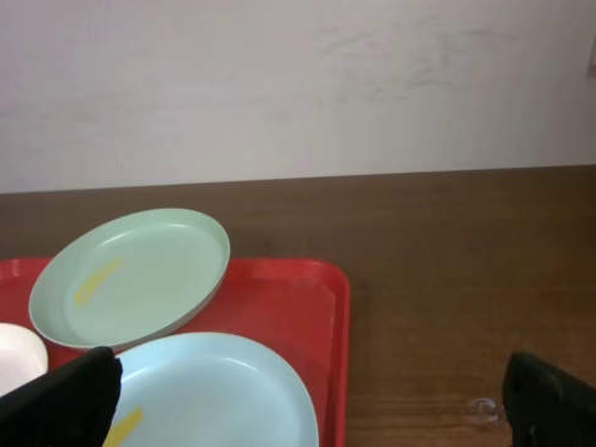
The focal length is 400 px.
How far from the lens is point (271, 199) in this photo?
0.576m

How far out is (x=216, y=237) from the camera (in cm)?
42.9

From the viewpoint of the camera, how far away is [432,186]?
56.8 centimetres

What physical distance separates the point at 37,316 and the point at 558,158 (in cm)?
68.7

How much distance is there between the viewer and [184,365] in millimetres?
307

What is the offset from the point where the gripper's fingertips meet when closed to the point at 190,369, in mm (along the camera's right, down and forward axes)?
(-83, 75, 211)

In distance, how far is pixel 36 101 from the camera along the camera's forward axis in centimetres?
61.0

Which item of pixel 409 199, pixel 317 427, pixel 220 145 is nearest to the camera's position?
pixel 317 427

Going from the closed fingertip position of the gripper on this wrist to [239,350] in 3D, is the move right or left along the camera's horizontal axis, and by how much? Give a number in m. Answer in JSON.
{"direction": "left", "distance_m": 0.047}

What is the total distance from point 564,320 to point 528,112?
35.7cm

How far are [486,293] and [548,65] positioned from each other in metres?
0.369

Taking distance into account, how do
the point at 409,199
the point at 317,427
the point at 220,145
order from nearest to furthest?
the point at 317,427 < the point at 409,199 < the point at 220,145

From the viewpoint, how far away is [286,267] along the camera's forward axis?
0.405 metres

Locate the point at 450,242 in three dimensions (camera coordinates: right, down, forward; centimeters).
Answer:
(16.9, 2.1, 44.0)

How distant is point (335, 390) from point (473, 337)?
0.125 metres

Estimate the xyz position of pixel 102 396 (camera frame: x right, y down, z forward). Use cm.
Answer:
(-4.3, 3.8, 9.0)

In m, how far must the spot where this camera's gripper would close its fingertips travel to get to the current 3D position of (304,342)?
0.243

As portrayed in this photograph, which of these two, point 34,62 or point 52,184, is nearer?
point 34,62

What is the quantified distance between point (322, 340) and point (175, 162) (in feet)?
1.388

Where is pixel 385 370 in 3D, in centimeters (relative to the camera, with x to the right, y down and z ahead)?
(6.6, 11.0, 29.9)

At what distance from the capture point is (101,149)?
64.0 centimetres

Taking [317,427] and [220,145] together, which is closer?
[317,427]

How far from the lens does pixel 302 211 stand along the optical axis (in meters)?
0.536

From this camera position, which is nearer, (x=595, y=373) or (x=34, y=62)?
(x=595, y=373)

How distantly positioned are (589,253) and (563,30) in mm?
311

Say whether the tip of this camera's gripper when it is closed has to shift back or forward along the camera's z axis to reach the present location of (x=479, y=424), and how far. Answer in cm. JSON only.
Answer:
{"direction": "forward", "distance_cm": 16.0}

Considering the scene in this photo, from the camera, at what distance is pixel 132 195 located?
0.633m
